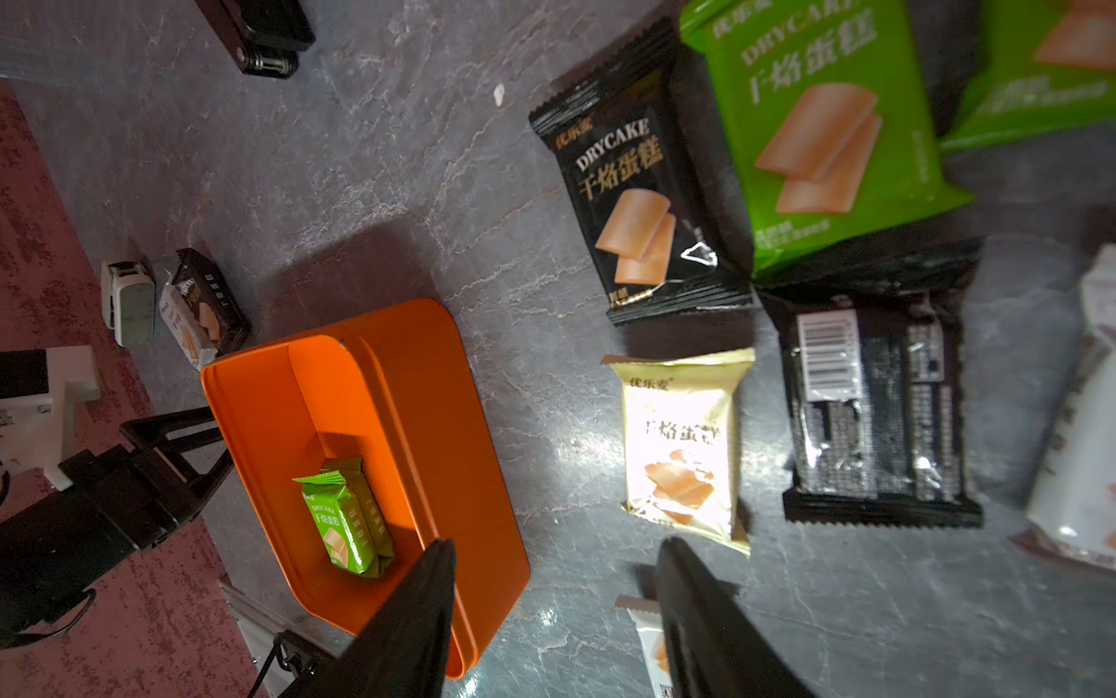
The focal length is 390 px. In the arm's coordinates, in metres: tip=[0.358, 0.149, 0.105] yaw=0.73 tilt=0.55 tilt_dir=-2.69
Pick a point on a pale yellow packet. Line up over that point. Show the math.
Pale yellow packet: at (680, 405)
Where the gripper would land: (650, 422)
Gap right in the image ≈ 0.011 m
Gap up in the image ≈ 0.011 m
Image right, in the arm's axes = (cos(yaw), sin(yaw)) = (cos(0.73), sin(0.73)) = (0.745, 0.667)
Image up, in the arm's axes = (-sin(yaw), cos(yaw)) = (-0.667, 0.745)
Move = gap right * image right + gap up * image up = 0.011 * (0.745, 0.667) + 0.011 * (-0.667, 0.745) = (0.001, 0.016) m
Goal = tip + move = (0.358, 0.149) + (0.001, 0.016) = (0.359, 0.165) m
Distance to move = sqrt(0.001^2 + 0.016^2) = 0.016 m
Already lined up (within 0.02 m)? 0.016 < 0.02, so yes
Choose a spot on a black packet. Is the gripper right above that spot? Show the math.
Black packet: at (618, 107)
Where the gripper would land: (650, 422)
Gap right in the image ≈ -0.019 m
Gap up in the image ≈ 0.107 m
Image right, in the arm's axes = (cos(yaw), sin(yaw)) = (cos(0.73), sin(0.73)) = (0.745, 0.667)
Image up, in the arm's axes = (-sin(yaw), cos(yaw)) = (-0.667, 0.745)
Move = gap right * image right + gap up * image up = -0.019 * (0.745, 0.667) + 0.107 * (-0.667, 0.745) = (-0.086, 0.067) m
Goal = tip + move = (0.358, 0.149) + (-0.086, 0.067) = (0.272, 0.216) m
Distance to move = sqrt((-0.086)^2 + 0.067^2) = 0.109 m
Lined up (within 0.02 m)? 0.109 >= 0.02, so no
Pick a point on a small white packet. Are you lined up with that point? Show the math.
Small white packet: at (645, 612)
Where the gripper would land: (650, 422)
Gap right in the image ≈ 0.005 m
Gap up in the image ≈ -0.095 m
Image right, in the arm's axes = (cos(yaw), sin(yaw)) = (cos(0.73), sin(0.73)) = (0.745, 0.667)
Image up, in the arm's axes = (-sin(yaw), cos(yaw)) = (-0.667, 0.745)
Move = gap right * image right + gap up * image up = 0.005 * (0.745, 0.667) + (-0.095) * (-0.667, 0.745) = (0.067, -0.067) m
Goal = tip + move = (0.358, 0.149) + (0.067, -0.067) = (0.425, 0.082) m
Distance to move = sqrt(0.067^2 + (-0.067)^2) = 0.095 m
Lined up (within 0.02 m)? 0.095 >= 0.02, so no
